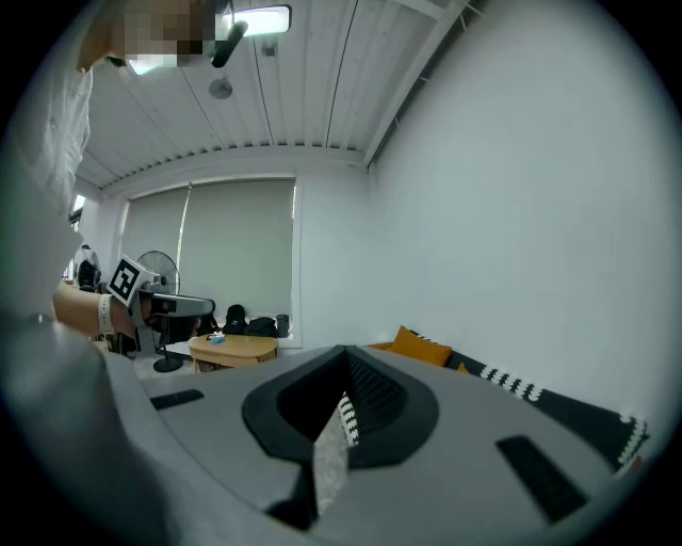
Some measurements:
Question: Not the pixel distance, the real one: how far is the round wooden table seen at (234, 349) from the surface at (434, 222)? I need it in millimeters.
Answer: 1935

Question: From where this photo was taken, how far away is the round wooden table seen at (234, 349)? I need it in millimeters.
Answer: 1208

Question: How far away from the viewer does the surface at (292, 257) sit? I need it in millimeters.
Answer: 1826

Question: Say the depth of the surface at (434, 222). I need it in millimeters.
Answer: 1014

